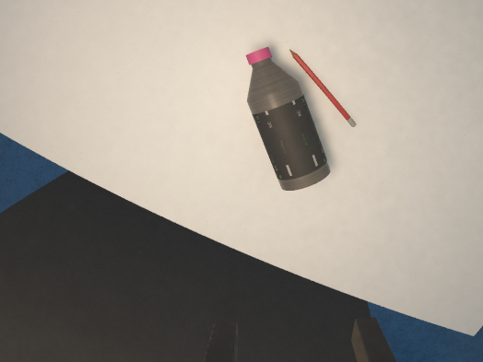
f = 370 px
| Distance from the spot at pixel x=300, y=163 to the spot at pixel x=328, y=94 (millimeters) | 105 |
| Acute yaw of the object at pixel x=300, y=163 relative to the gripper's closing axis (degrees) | 69 |
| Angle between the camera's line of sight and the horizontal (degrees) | 69 |
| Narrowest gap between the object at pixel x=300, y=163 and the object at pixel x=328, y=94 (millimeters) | 22 |
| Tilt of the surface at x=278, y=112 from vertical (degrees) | 89 |
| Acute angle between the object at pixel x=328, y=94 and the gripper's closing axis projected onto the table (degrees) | 48 |
